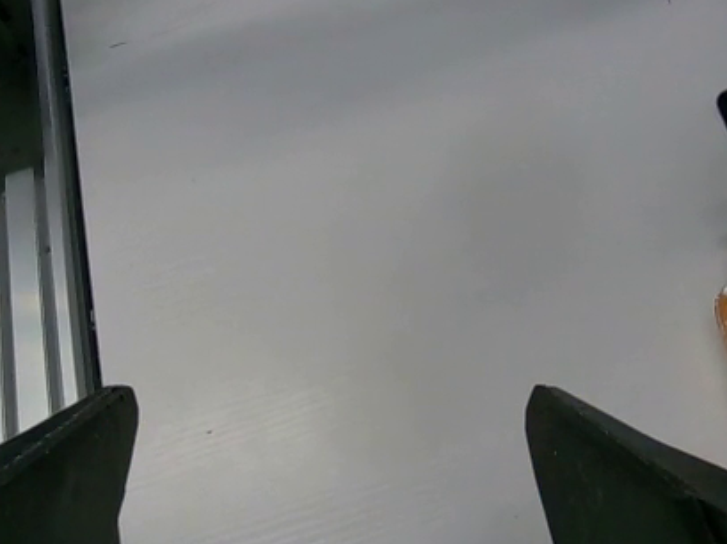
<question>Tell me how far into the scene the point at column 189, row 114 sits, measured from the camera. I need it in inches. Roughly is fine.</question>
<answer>Looks like 20 inches.</answer>
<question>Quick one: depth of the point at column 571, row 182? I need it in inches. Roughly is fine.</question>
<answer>I'd say 17 inches.</answer>
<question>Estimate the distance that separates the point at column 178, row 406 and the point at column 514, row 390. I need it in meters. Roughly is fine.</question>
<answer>Just about 0.19 meters.</answer>
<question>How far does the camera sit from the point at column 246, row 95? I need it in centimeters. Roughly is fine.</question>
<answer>Close to 51 centimeters.</answer>
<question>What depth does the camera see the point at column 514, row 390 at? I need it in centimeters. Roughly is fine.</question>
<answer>Estimated at 38 centimeters.</answer>
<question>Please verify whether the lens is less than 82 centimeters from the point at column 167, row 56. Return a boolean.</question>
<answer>true</answer>
